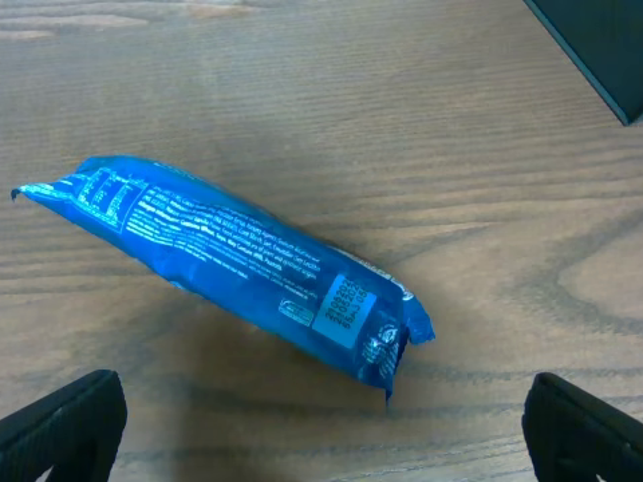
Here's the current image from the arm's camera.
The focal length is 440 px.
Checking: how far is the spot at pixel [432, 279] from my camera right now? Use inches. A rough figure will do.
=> 8
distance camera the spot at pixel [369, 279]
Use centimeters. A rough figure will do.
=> 17
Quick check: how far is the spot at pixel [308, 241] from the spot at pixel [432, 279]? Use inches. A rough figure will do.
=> 3
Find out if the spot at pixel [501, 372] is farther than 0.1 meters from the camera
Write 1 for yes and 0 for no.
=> 1
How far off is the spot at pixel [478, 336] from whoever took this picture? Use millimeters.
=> 198
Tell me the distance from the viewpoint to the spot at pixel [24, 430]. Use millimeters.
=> 68
